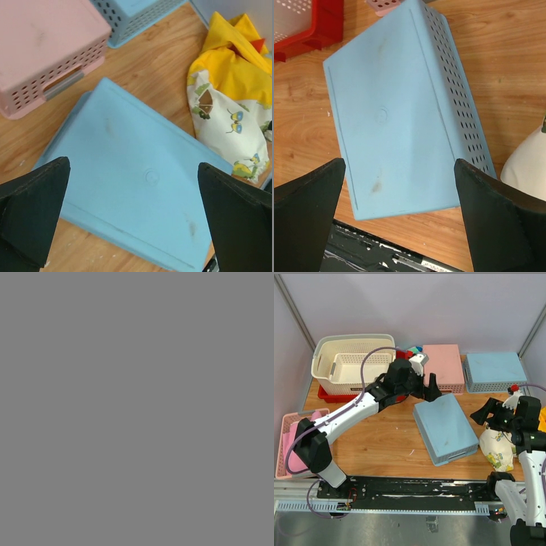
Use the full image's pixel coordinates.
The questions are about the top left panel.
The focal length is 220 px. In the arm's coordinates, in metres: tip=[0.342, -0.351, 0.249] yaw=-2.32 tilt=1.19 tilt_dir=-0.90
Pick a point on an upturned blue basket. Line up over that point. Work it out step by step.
Upturned blue basket: at (136, 170)
Spot straight below the gripper: (91, 182)
Gap right in the picture ≈ 0.062 m
Gap up in the picture ≈ 0.021 m
Picture right, in the arm's axes = (cos(yaw), sin(yaw)) = (cos(-2.32), sin(-2.32)) = (-0.681, -0.732)
Picture up, in the arm's axes = (-sin(yaw), cos(yaw)) = (0.732, -0.681)
Move = gap right * picture right + gap up * picture up = 0.062 * (-0.681, -0.732) + 0.021 * (0.732, -0.681) = (-0.027, -0.060) m
New position = tip + move = (0.342, -0.351) + (-0.027, -0.060) = (0.315, -0.411) m
Distance to move = sqrt((-0.027)^2 + (-0.060)^2) = 0.066 m
Already lined up (within 0.02 m)? 0.066 >= 0.02, so no
